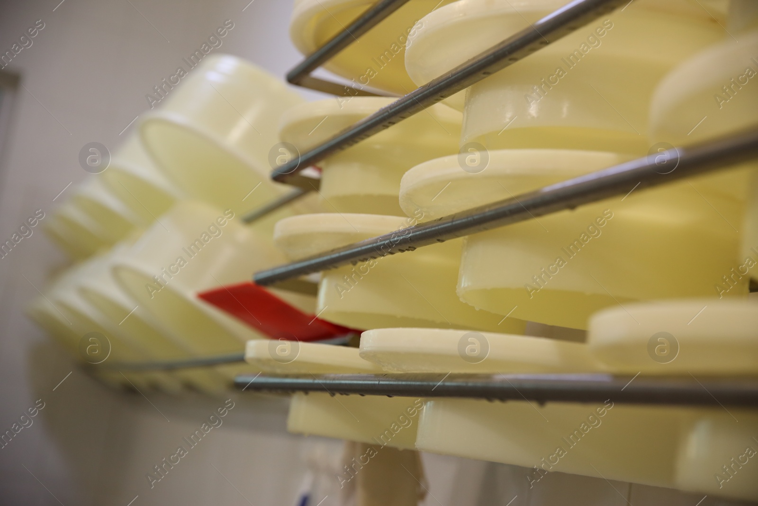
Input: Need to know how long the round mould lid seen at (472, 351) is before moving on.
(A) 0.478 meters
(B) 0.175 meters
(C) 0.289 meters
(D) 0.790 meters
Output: (B) 0.175 meters
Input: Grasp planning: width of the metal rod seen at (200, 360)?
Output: 0.014 meters
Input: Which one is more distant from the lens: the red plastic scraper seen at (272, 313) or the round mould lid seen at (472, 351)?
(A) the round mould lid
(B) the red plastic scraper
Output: (B) the red plastic scraper
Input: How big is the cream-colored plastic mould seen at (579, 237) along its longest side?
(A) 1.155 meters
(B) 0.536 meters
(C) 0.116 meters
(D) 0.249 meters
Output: (D) 0.249 meters
